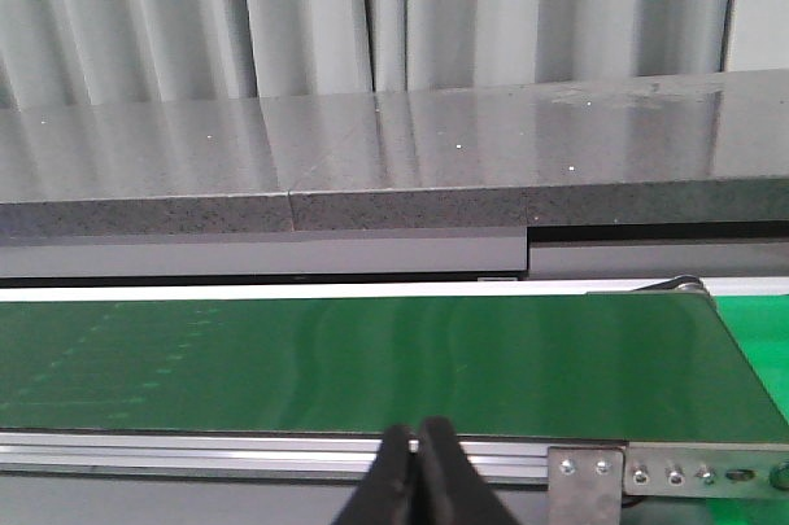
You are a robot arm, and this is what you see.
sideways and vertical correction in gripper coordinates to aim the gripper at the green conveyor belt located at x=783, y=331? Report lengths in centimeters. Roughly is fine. 27 cm right, 12 cm down.
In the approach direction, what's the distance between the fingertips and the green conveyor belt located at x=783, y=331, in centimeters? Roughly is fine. ~34 cm.
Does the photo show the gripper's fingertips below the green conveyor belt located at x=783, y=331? Yes.
